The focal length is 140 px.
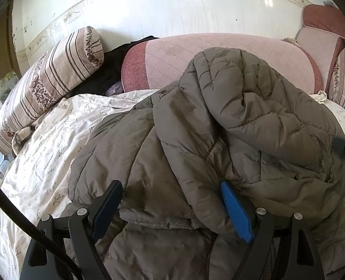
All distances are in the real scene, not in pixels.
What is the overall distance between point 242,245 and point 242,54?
0.749ft

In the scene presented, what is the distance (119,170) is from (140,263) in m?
0.09

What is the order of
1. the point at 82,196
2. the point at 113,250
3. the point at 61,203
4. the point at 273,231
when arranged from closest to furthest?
the point at 273,231 → the point at 113,250 → the point at 82,196 → the point at 61,203

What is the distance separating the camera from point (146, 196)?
11.6 cm

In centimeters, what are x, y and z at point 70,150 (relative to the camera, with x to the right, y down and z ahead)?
(-24.2, 2.4, 28.0)

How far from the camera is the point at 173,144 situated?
13.6cm

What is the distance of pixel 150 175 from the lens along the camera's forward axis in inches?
4.83

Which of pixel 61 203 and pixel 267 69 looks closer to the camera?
pixel 267 69

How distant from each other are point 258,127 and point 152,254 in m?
0.14

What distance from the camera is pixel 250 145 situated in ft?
0.37

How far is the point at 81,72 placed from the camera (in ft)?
1.28

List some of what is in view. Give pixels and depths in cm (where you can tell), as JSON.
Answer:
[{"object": "glossy white wall", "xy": [173, 13]}, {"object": "dark garment", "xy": [112, 65], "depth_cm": 46.4}, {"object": "bed", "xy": [40, 155]}]

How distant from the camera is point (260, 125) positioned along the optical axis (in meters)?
0.10

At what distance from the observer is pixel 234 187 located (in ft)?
0.33

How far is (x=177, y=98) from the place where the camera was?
16.1cm

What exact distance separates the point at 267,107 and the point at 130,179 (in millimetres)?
145

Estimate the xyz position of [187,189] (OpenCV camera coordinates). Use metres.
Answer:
(0.012, 0.040, 0.109)

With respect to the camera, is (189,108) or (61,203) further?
(61,203)
